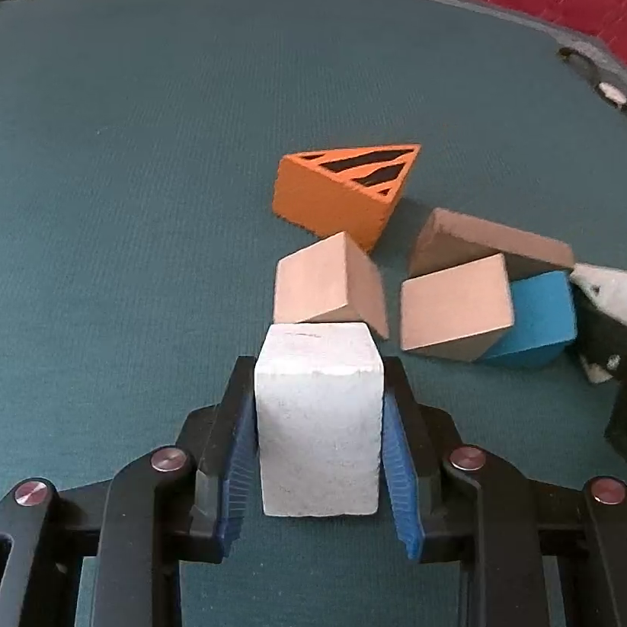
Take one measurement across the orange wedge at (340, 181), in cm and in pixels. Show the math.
Real size ≈ 4.4 cm
Endpoints: (280, 161), (399, 201)
Size in pixels = √((399 − 280)² + (201 − 161)²) = 126 px
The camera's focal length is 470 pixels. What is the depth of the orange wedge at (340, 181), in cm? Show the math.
Depth = focal length × real size ÷ size in pixels = 470 × 4.4 ÷ 126 = 16.4 cm
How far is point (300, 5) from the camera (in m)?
0.33
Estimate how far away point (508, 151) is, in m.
0.25
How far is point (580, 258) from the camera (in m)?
0.21
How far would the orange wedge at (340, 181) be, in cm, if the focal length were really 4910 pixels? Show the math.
Depth = focal length × real size ÷ size in pixels = 4910 × 4.4 ÷ 126 = 171.5 cm
